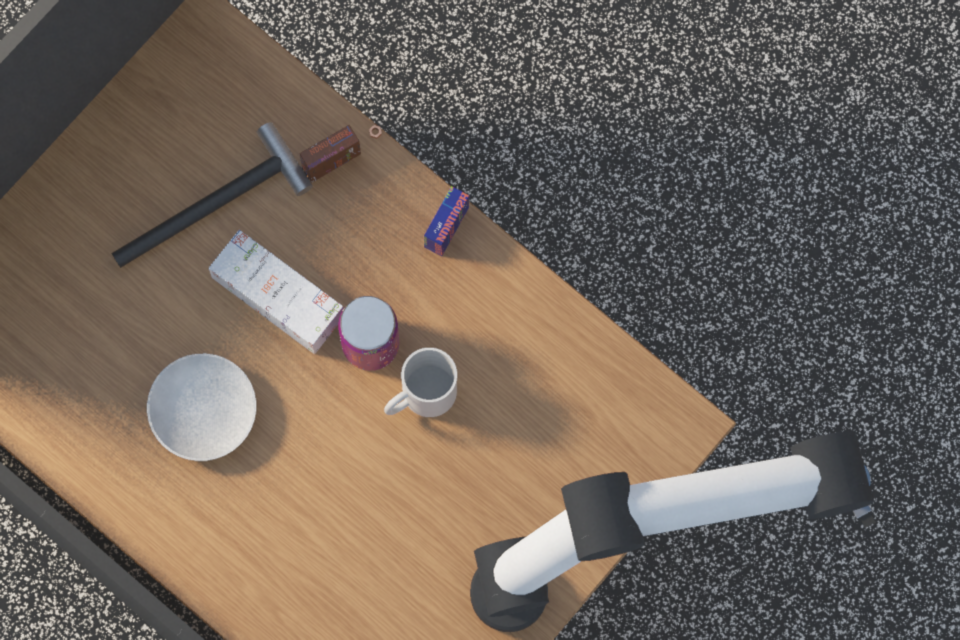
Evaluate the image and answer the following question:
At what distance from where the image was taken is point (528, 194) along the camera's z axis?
493.2 cm

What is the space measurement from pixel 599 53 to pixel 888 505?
928mm

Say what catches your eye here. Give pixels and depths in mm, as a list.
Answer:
- hammer (223, 195): 4042 mm
- box (330, 153): 4009 mm

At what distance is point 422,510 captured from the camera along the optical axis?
397.4 centimetres

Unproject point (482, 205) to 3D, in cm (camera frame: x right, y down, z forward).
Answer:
(0.4, -19.7, 492.7)

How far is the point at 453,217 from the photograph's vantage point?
3.992 m

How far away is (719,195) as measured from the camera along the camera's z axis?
194.30 inches

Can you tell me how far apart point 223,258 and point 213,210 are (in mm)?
95

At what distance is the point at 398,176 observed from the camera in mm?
4077

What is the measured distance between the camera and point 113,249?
13.287 ft

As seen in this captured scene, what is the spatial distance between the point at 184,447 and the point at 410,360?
1.123ft

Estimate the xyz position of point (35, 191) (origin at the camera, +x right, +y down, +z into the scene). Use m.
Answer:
(-0.632, -0.183, 4.067)

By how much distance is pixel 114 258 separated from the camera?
4.029 meters

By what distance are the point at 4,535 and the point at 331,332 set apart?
3.382 ft

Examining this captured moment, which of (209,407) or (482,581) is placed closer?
(482,581)

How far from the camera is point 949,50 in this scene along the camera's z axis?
499.5 cm

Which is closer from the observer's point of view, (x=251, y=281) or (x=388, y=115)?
(x=251, y=281)

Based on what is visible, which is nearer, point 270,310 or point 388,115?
point 270,310
